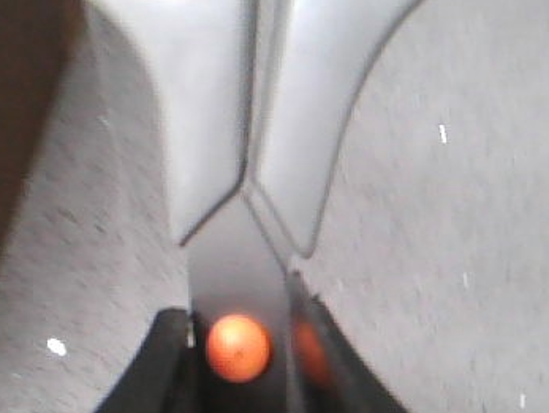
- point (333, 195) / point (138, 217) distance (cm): 10.4
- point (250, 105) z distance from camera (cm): 11.3
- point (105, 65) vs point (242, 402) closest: point (242, 402)
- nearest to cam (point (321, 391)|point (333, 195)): point (321, 391)
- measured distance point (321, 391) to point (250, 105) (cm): 4.4
